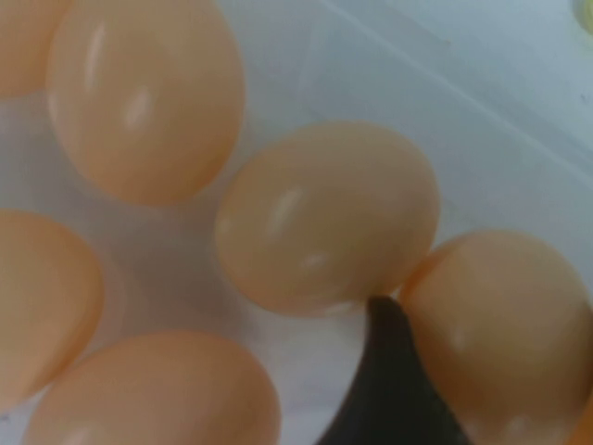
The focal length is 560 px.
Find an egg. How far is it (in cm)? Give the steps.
Position in the image: (145, 73)
Edge pixels: (48, 102), (243, 102)
Apparent span = 243 − 48 = 195 px
True span ≈ 4.3 cm
Distance from the camera = focal length × true span ÷ apparent span = 560 × 4.3 ÷ 195 = 12.3 cm
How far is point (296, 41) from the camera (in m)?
0.17
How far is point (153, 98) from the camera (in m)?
0.12
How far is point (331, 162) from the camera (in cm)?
11.7
